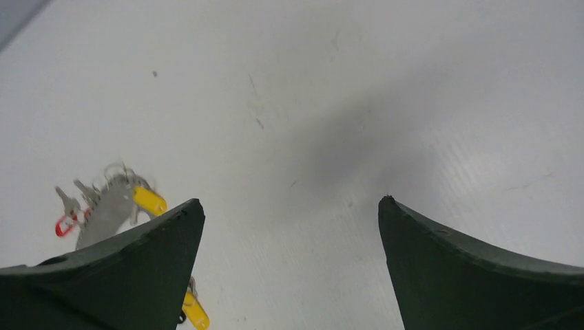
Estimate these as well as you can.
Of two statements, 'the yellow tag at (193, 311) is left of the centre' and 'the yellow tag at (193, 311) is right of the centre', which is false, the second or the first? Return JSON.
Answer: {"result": "the second"}
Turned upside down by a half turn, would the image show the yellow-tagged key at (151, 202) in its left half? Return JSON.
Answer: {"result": "no"}
